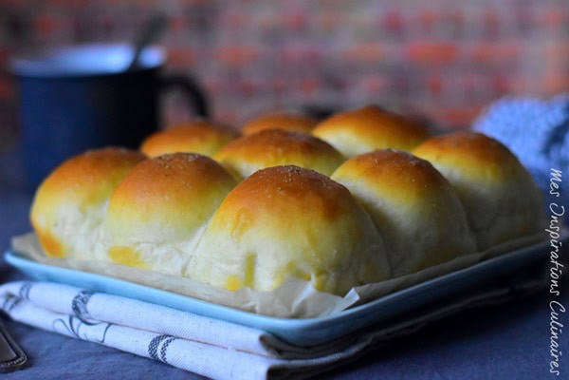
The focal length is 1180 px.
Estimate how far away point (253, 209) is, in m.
0.514
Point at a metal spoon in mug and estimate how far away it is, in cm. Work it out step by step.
Location: (147, 38)
Edge pixels: (127, 70), (162, 13)
Size in the image = √((162 - 127)² + (70 - 13)²) = 67 px
Physical size ≈ 4.4 cm
Distance from the camera = focal length · physical size / size in the image = 1180 · 4.4 / 67 = 77.5 cm
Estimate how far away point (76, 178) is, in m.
0.593
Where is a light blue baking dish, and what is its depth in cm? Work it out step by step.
Location: (301, 326)
Edge pixels: (12, 265), (547, 254)
Size in the image = √((547 - 12)² + (265 - 254)²) = 535 px
Physical size ≈ 23.5 cm
Distance from the camera = focal length · physical size / size in the image = 1180 · 23.5 / 535 = 51.8 cm
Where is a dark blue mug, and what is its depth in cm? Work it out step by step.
Location: (90, 101)
Edge pixels: (20, 120), (191, 78)
Size in the image = √((191 - 20)² + (120 - 78)²) = 176 px
Physical size ≈ 11.1 cm
Distance from the camera = focal length · physical size / size in the image = 1180 · 11.1 / 176 = 74.4 cm
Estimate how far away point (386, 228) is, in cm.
53.5
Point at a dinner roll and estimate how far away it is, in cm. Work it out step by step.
Location: (289, 236)
Edge pixels: (202, 237), (378, 236)
Size in the image = √((378 - 202)² + (237 - 236)²) = 176 px
Physical size ≈ 7.6 cm
Distance from the camera = focal length · physical size / size in the image = 1180 · 7.6 / 176 = 51.0 cm
